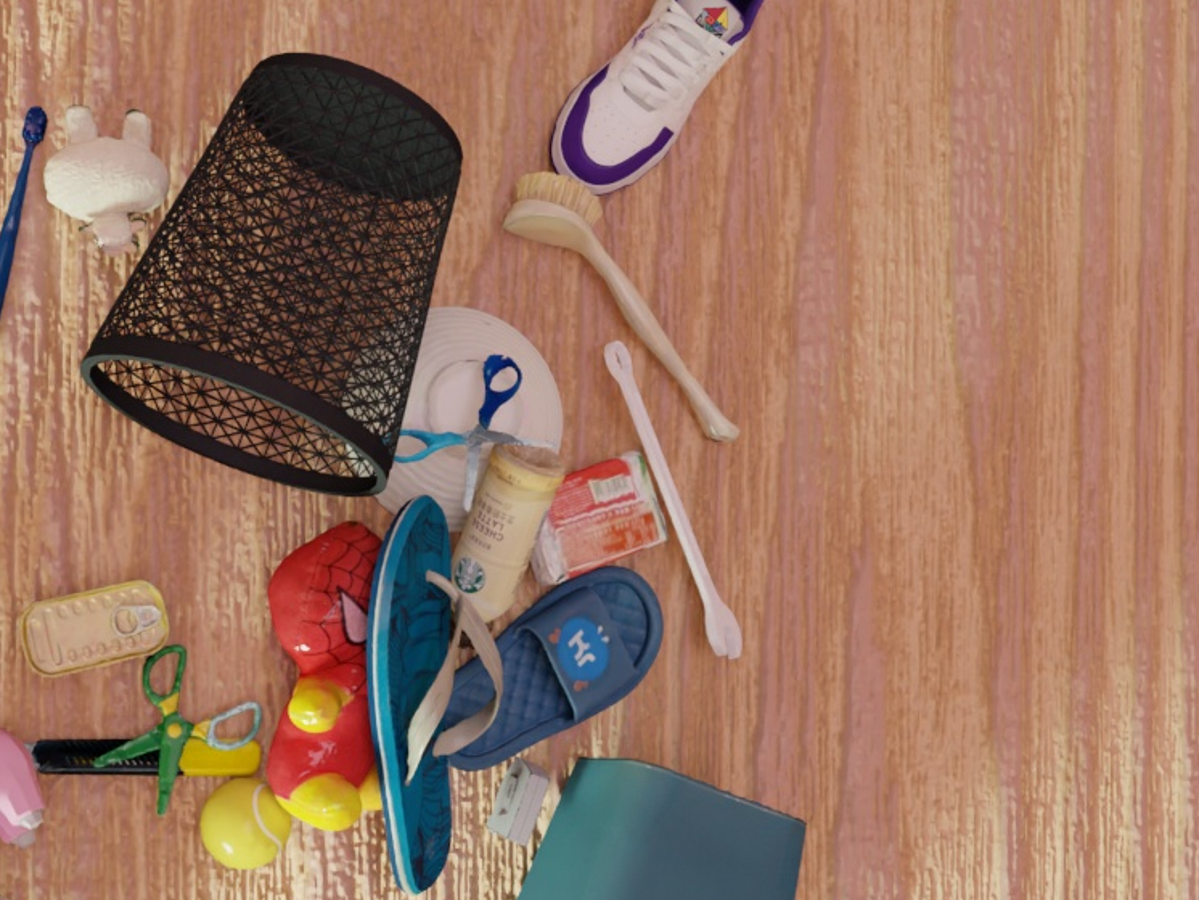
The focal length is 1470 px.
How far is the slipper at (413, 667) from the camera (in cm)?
104.7
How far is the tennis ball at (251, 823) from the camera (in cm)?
106.6
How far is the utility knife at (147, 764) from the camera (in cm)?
106.9
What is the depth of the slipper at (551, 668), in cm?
113.7
